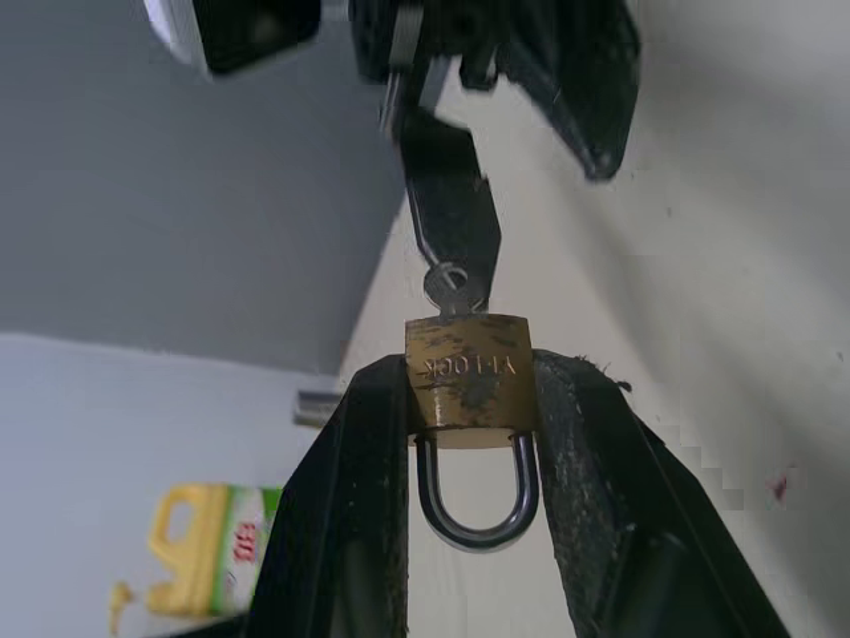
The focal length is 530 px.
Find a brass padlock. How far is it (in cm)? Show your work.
Location: (470, 366)
Edges: (469, 314), (479, 550)
Size in the image = √((479 - 469)² + (550 - 314)²) = 236 px
Physical size ≈ 4.1 cm
Depth = focal length × physical size / size in the image = 530 × 4.1 / 236 = 9.2 cm
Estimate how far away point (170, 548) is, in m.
0.50
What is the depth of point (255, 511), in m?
0.54
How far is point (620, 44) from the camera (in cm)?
9.3
